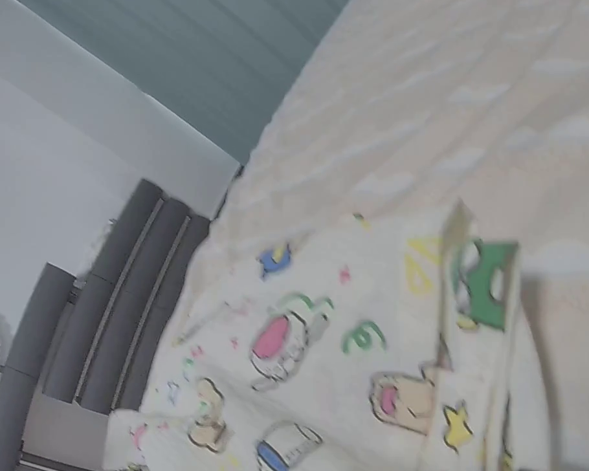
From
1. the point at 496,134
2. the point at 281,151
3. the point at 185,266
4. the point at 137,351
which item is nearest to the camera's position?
the point at 496,134

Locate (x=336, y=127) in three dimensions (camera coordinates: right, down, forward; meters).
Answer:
(0.045, -0.125, 0.389)

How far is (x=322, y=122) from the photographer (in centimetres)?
43.8

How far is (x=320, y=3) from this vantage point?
1.41 metres

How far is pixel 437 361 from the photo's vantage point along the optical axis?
0.351 feet

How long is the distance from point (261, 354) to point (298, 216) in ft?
0.56

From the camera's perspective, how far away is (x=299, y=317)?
0.542 ft

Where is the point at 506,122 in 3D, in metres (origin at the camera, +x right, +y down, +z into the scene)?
(0.126, -0.077, 0.181)

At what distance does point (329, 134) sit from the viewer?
0.39 m

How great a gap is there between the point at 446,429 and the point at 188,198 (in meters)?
2.09

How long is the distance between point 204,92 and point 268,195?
1.76 meters

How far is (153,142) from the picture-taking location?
1.97 m

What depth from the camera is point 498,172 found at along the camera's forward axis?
6.47 inches

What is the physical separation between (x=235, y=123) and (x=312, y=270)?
2.08m

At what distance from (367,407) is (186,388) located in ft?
0.50

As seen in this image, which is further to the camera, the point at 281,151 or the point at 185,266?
the point at 185,266

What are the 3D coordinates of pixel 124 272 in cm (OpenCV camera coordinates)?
(-87.7, 15.5, 169.9)

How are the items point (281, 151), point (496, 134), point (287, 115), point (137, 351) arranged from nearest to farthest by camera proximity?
1. point (496, 134)
2. point (281, 151)
3. point (287, 115)
4. point (137, 351)

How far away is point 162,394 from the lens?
0.851 ft

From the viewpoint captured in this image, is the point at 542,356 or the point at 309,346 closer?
the point at 542,356

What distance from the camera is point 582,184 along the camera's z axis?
12.1 centimetres

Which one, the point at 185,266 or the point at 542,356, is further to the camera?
the point at 185,266
